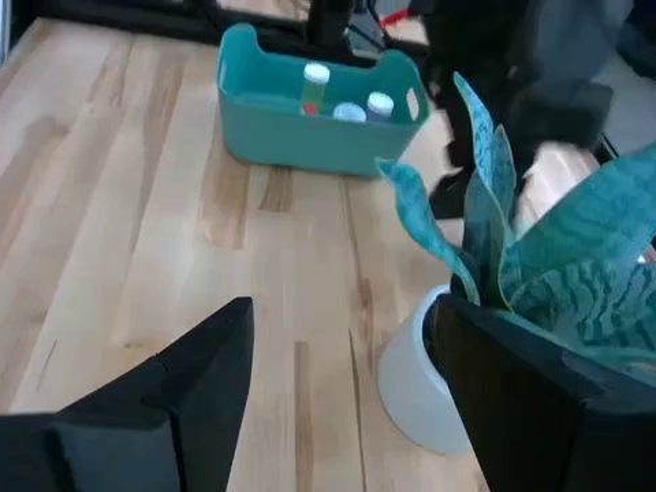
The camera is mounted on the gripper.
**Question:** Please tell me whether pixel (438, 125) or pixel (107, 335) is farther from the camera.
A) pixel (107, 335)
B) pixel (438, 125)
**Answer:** B

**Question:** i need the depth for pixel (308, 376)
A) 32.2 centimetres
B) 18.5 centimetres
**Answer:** A

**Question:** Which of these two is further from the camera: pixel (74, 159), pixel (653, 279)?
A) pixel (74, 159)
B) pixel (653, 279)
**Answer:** A

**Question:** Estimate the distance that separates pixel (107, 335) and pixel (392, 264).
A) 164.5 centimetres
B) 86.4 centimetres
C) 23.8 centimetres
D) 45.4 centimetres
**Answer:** C

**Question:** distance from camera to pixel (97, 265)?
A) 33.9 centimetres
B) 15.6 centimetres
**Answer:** A

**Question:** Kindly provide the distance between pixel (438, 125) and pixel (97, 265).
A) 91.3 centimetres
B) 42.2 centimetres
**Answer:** B

